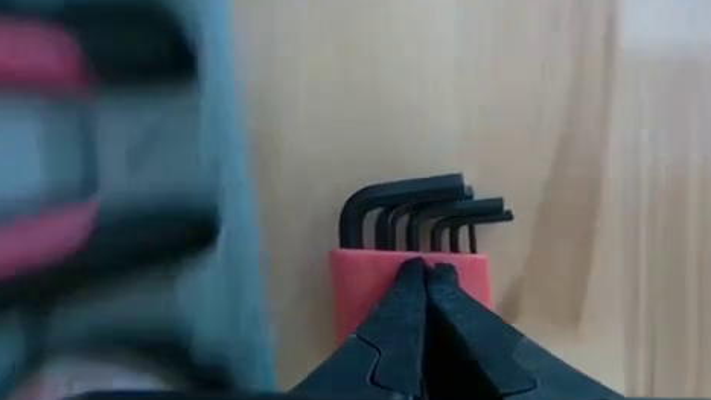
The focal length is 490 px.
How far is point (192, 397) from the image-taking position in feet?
0.12

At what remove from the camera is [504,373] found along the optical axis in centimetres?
6.2

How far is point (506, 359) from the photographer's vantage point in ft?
0.22

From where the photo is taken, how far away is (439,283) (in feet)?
0.32

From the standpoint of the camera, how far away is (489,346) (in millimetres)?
70

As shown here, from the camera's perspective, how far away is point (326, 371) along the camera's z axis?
0.06 meters

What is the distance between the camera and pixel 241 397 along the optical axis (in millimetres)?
35

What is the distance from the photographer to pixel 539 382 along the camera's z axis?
0.196 ft
